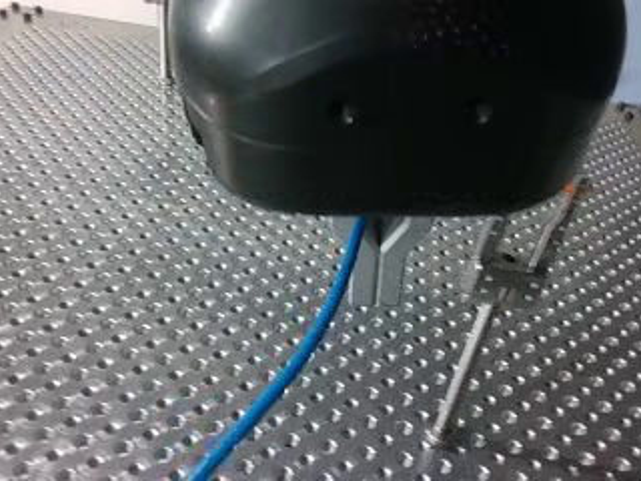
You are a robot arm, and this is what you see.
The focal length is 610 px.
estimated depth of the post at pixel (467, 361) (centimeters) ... 29.0
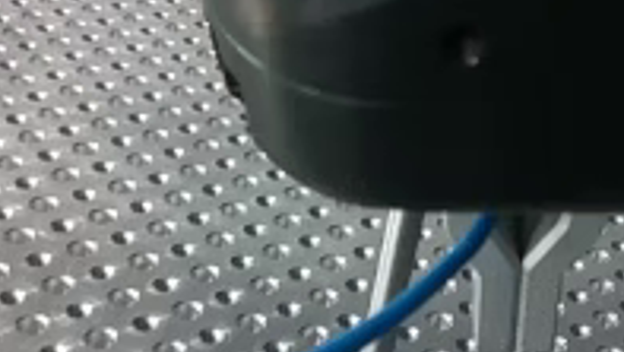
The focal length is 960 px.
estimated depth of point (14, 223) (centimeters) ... 33.8
